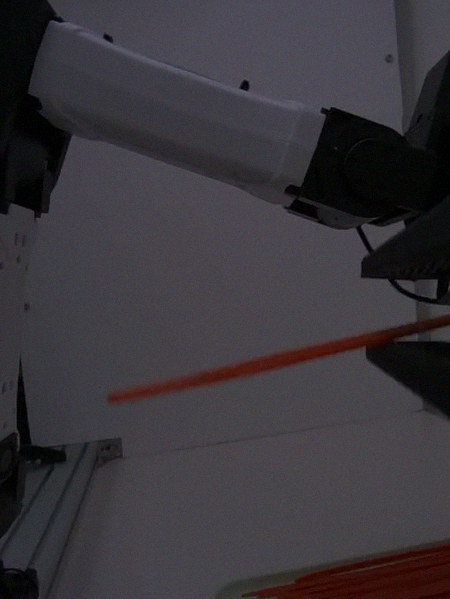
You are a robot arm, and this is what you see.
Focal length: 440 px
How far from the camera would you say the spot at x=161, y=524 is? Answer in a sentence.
From the lens, the spot at x=161, y=524 is about 55.9 cm away.
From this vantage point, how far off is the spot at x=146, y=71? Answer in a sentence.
The z-distance from the camera to the spot at x=146, y=71 is 26.7 cm.
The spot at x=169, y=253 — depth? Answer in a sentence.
The estimated depth of the spot at x=169, y=253 from the camera is 81.1 cm.
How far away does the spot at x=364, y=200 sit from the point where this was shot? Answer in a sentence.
The depth of the spot at x=364, y=200 is 26.9 cm.
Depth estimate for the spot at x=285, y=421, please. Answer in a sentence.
The z-distance from the camera to the spot at x=285, y=421 is 85.0 cm.
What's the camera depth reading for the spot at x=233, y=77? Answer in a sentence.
In camera coordinates, the spot at x=233, y=77 has a depth of 82.5 cm.
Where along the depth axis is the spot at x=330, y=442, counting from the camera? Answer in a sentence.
As far as I can tell, the spot at x=330, y=442 is 77.8 cm from the camera.
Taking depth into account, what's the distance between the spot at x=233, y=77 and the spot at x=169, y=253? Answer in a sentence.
The estimated distance from the spot at x=169, y=253 to the spot at x=233, y=77 is 35.5 cm.
